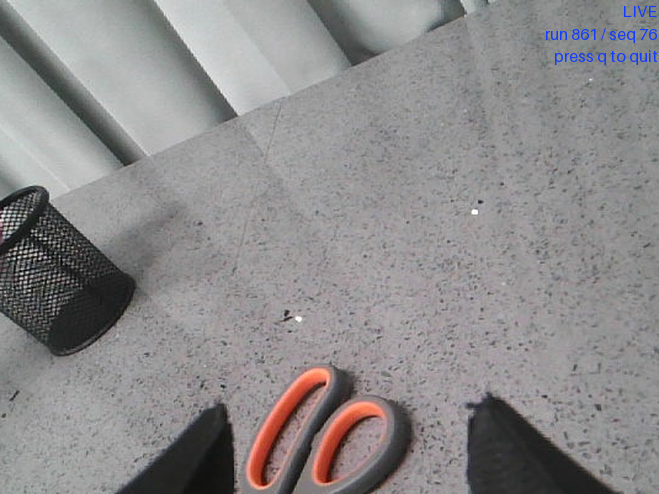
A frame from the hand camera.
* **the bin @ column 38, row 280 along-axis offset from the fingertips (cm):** 30.3
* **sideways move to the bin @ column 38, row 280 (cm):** 21.8 left
